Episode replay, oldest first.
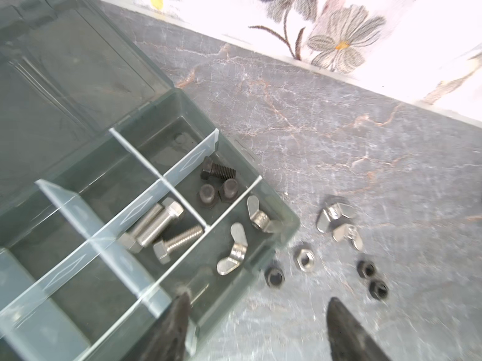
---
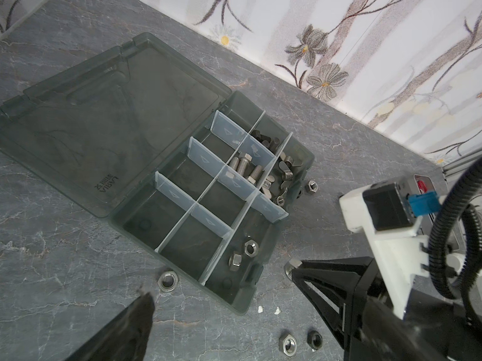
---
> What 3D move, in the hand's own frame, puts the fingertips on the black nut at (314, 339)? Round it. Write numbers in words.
Nine centimetres right, then twenty-seven centimetres down, then thirteen centimetres forward.
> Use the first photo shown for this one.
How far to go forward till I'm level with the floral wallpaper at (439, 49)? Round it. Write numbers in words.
Thirty-one centimetres.
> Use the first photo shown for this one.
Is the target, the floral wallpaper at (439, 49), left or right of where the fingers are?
Right.
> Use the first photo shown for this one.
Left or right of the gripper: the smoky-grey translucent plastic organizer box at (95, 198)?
Left.
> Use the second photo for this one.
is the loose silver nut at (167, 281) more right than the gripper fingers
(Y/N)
N.
